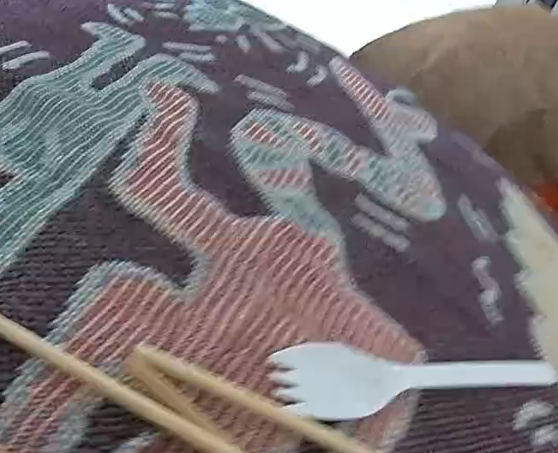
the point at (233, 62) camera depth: 33 cm
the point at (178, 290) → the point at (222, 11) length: 30 cm
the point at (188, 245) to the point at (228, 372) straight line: 5 cm
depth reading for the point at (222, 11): 40 cm
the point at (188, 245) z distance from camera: 19 cm
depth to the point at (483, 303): 26 cm
